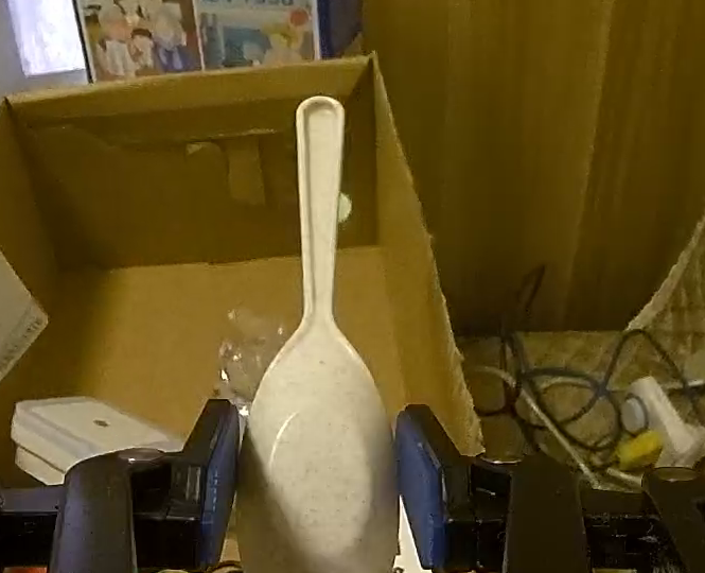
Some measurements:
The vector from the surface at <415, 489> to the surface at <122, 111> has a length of 0.353 m.
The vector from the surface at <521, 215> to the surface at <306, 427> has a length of 0.792 m.
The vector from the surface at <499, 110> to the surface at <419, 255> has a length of 0.537 m.
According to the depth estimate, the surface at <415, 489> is 0.115 m from the camera.
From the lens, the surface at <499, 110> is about 0.803 m away.
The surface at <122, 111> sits 0.416 m from the camera.
